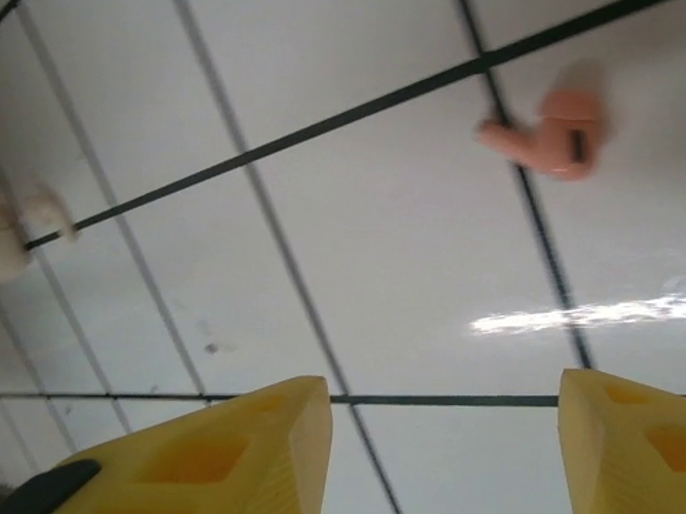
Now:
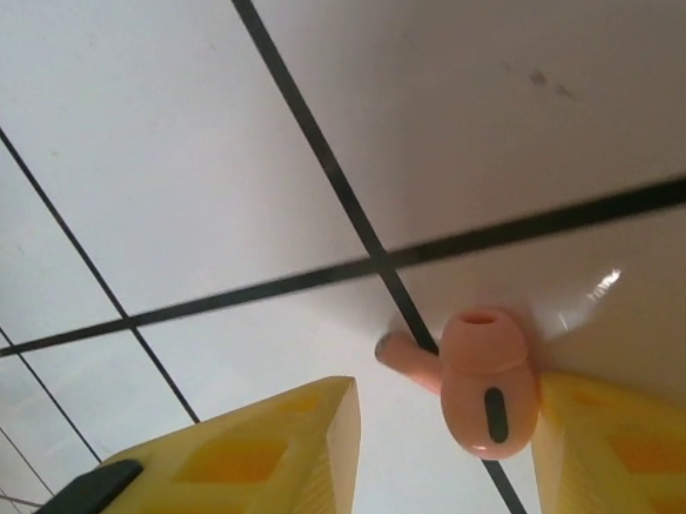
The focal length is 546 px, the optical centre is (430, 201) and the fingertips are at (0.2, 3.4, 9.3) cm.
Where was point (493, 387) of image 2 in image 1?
[577, 129]
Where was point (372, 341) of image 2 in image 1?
[465, 130]
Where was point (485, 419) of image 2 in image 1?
[569, 148]
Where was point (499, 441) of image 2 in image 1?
[577, 161]
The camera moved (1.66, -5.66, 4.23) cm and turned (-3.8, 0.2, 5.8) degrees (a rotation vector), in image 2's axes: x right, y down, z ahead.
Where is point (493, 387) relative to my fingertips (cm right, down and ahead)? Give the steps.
In image 1: (577, 129)
Lens distortion: small
Without the rotation = (577, 129) rotated by (3.8, -0.2, -5.8) degrees = (567, 77)
Shift in y = 77 - 387 = -310 px
Pixels from centre = 77 - 201 = -124 px
Depth = (focal length * move down - pixels from centre * move ahead) / shift = (546 * (-5.66) - (-124) * 4.23) / (-310) = (-3090.36 - (-524.52)) / (-310) = -2565.84 / (-310) = 8.3 cm
Right of the camera = (x - centre x) * depth / focal length = (493 - 430) * 8.3 / 546 = 1.0 cm
Down from the camera = (y - centre y) * depth / focal length = (387 - 201) * 8.3 / 546 = 2.8 cm
From the fingertips = (right, down, depth) - fingertips = (1.0, 2.8, 8.3) - (0.2, 3.4, 9.3) = (0.8, -0.6, -1.0) cm
Would closing now pinch that exact spot? yes
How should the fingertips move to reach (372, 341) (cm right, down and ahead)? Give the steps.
In image 1: (465, 130)
Lens distortion: small
Without the rotation = (465, 130) rotated by (3.8, -0.2, -5.8) degrees = (454, 90)
Shift in y = 90 - 341 = -251 px
Pixels from centre = 90 - 201 = -111 px
Depth = (focal length * move down - pixels from centre * move ahead) / shift = (546 * (-5.66) - (-111) * 4.23) / (-251) = (-3090.36 - (-469.53)) / (-251) = -2620.83 / (-251) = 10.4 cm
Right of the camera = (x - centre x) * depth / focal length = (372 - 430) * 10.4 / 546 = -1.1 cm
Down from the camera = (y - centre y) * depth / focal length = (341 - 201) * 10.4 / 546 = 2.7 cm
From the fingertips = (right, down, depth) - fingertips = (-1.1, 2.7, 10.4) - (0.2, 3.4, 9.3) = (-1.3, -0.7, 1.1) cm
Would closing now pinch that exact spot? maybe
